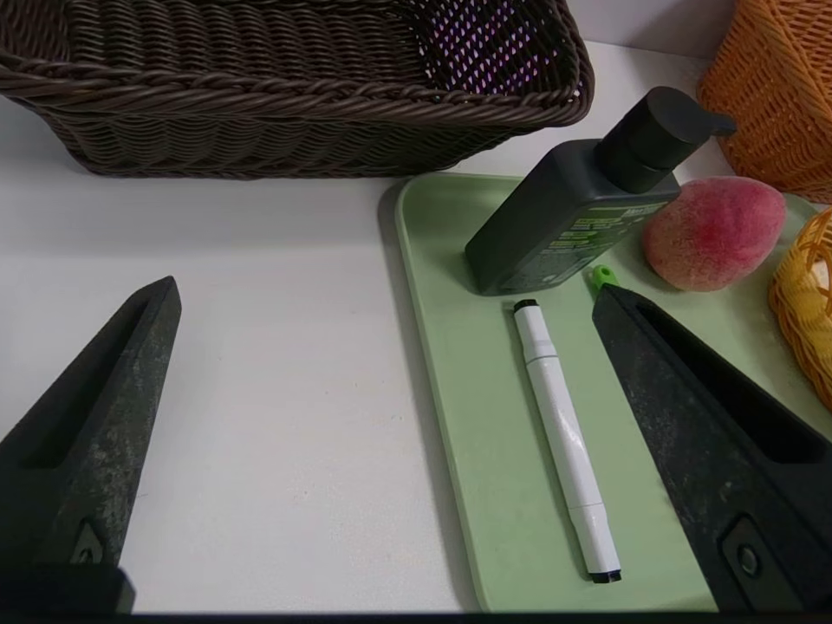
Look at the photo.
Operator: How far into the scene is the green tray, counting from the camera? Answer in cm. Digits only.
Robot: 27.9
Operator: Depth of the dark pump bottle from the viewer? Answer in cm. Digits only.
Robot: 25.2
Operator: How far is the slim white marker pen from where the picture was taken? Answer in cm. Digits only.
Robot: 31.4
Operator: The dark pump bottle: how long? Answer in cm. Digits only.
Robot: 13.7
